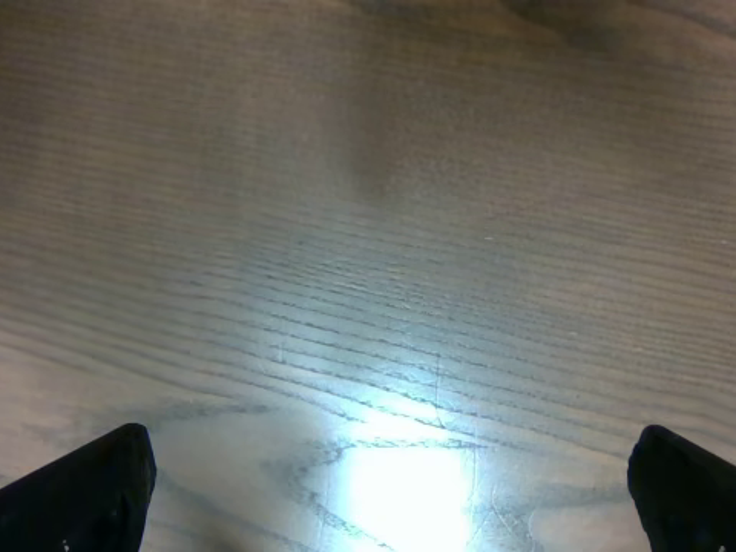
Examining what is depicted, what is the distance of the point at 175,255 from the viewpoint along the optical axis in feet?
0.76

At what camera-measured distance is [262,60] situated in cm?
21.1

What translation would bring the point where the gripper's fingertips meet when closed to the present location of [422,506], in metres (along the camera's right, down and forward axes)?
(0.024, 0.082, 0.152)

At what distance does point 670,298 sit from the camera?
0.702ft

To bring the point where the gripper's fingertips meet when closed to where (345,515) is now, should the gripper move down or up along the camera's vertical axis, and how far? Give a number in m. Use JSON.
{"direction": "down", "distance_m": 0.088}

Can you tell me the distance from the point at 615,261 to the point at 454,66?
0.11 metres

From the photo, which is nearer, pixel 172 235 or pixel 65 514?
pixel 65 514

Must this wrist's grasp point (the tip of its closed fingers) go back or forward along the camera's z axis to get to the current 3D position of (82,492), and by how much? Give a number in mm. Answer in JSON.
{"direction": "back", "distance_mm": 19}

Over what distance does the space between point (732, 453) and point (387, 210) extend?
199mm

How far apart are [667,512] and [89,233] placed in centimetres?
24.3

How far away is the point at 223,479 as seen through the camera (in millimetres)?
255

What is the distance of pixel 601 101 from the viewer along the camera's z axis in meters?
0.20

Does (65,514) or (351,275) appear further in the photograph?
(351,275)

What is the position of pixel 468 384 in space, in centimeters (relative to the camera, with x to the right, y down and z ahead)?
(4.7, 5.1, 23.2)

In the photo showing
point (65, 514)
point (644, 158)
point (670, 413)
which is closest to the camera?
point (65, 514)

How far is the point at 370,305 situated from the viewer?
0.23 metres

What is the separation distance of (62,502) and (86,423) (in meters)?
0.21

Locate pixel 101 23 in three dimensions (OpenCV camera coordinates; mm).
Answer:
(-113, -107, 215)

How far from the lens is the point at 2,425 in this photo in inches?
10.28

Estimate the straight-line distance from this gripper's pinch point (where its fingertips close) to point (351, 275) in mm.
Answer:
136

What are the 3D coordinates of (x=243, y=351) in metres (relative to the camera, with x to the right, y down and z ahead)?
(-0.059, 0.036, 0.239)

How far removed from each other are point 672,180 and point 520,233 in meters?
0.07

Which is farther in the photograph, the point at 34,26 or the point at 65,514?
the point at 34,26

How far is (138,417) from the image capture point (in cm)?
25.2

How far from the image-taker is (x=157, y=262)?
0.23m

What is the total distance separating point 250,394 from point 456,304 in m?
0.11

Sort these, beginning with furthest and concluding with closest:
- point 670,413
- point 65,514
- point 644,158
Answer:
point 670,413
point 644,158
point 65,514
